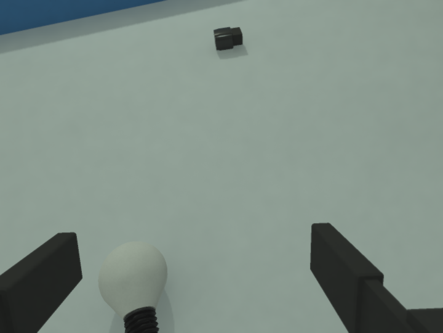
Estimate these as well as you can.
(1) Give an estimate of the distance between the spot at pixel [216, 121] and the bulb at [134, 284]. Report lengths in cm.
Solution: 15.1 cm
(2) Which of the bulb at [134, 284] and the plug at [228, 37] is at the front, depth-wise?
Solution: The bulb
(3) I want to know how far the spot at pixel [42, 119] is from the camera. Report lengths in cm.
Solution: 26.2 cm
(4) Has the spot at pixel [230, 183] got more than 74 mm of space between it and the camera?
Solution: Yes
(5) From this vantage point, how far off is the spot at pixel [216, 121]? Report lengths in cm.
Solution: 23.1 cm
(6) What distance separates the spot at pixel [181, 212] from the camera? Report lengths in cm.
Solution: 17.1 cm
